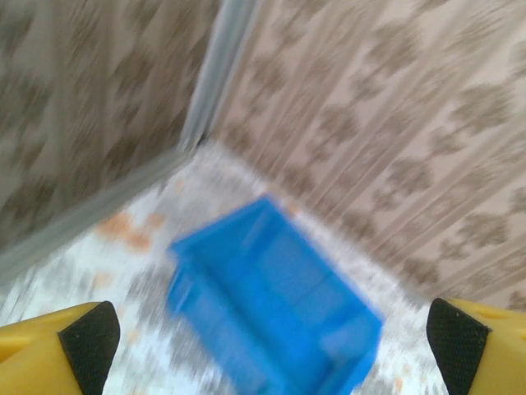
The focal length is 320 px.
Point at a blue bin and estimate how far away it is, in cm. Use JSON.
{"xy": [288, 329], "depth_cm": 42.4}
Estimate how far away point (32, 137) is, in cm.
32.6
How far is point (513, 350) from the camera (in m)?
0.062
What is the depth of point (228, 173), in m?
0.571
